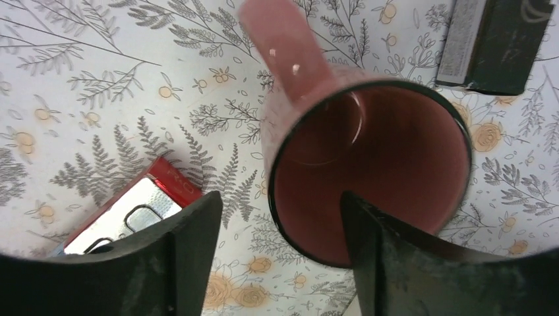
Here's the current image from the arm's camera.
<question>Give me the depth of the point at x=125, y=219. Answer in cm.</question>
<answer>19.1</answer>
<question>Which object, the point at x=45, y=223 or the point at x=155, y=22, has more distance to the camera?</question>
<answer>point at x=45, y=223</answer>
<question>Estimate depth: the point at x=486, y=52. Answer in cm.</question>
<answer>17.7</answer>
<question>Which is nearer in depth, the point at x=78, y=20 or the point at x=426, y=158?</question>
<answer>point at x=426, y=158</answer>
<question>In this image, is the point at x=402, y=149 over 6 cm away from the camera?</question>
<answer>Yes</answer>
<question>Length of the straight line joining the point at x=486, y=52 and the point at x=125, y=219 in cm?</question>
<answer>25.9</answer>
